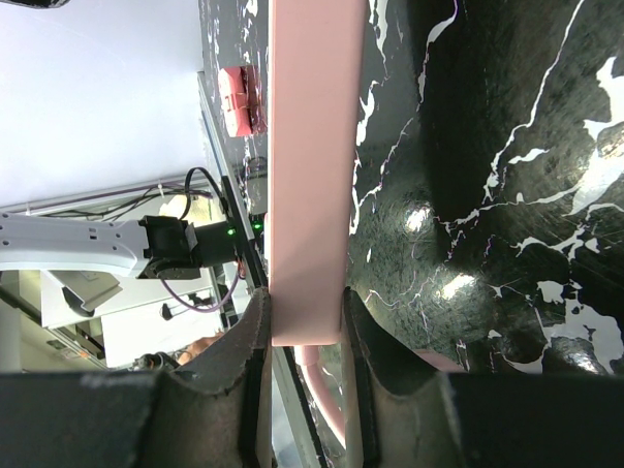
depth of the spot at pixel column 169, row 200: 938 mm
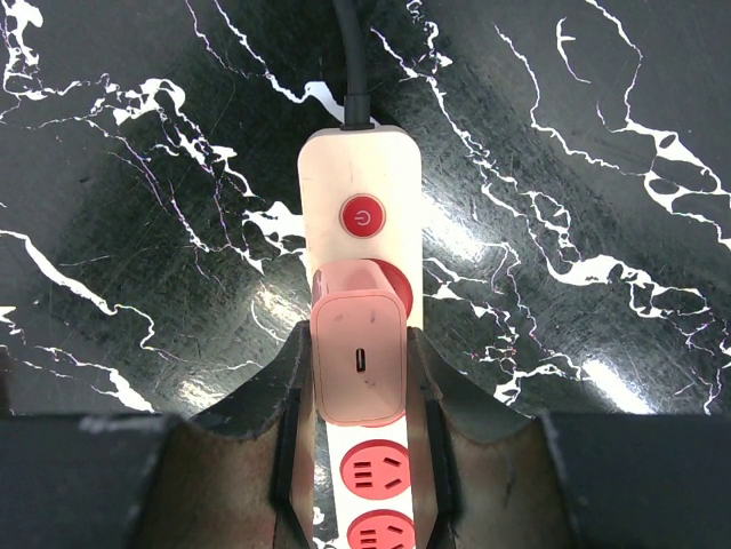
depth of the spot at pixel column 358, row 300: 121 mm
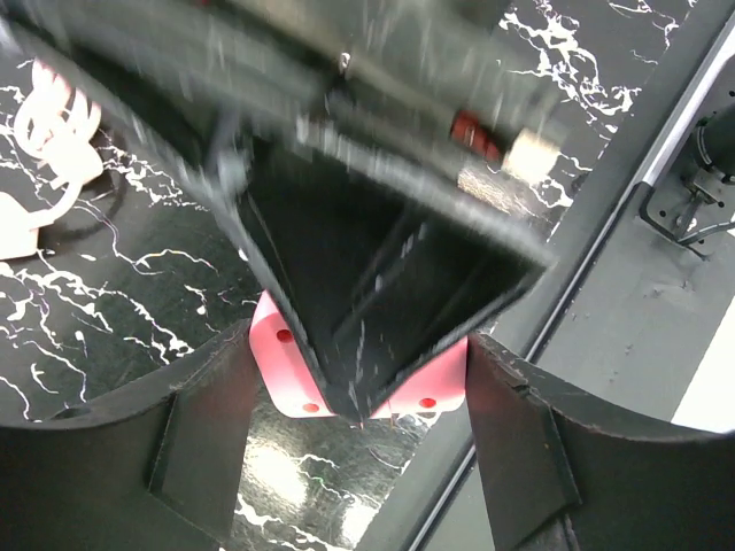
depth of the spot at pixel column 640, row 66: 411 mm
